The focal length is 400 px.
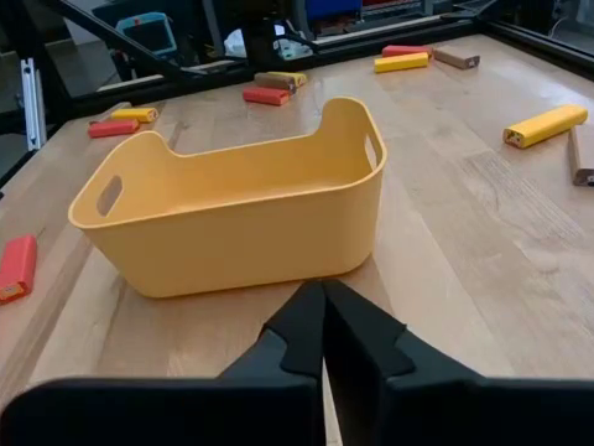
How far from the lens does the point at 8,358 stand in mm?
260

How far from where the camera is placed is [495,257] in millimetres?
262

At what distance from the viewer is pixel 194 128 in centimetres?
54.0

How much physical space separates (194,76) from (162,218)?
0.516 m

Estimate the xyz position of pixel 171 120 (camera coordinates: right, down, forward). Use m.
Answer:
(-0.186, -0.151, 0.585)

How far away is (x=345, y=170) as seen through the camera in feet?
1.123

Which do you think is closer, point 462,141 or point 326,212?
point 326,212

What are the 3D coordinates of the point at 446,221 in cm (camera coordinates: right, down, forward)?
(11.0, -0.1, 29.9)

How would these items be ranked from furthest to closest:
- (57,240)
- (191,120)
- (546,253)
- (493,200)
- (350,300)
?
(191,120), (57,240), (493,200), (546,253), (350,300)

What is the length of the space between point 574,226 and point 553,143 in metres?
0.120

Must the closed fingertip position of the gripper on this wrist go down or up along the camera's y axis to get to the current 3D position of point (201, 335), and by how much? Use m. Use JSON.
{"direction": "down", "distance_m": 0.052}

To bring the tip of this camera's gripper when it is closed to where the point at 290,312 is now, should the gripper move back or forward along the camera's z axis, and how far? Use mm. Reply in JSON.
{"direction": "back", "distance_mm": 28}

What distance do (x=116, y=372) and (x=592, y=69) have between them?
54.9cm

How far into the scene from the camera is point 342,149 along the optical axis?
335mm

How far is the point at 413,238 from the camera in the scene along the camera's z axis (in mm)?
289

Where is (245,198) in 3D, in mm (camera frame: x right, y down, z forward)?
(-47, -22, 364)

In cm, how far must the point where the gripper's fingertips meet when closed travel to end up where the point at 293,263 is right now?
14.5

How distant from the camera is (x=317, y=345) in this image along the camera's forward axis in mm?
67

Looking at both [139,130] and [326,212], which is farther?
[139,130]

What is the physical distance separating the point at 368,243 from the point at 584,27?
387.8cm

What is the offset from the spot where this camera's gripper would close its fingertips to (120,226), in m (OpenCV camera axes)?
(-0.108, -0.017, 0.115)

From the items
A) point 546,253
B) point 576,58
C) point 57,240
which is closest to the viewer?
point 546,253

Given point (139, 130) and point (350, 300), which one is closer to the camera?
point (350, 300)

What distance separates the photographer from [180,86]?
0.671 metres

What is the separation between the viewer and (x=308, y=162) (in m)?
0.349

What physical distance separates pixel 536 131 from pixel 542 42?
0.841 feet

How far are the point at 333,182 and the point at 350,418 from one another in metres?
0.286
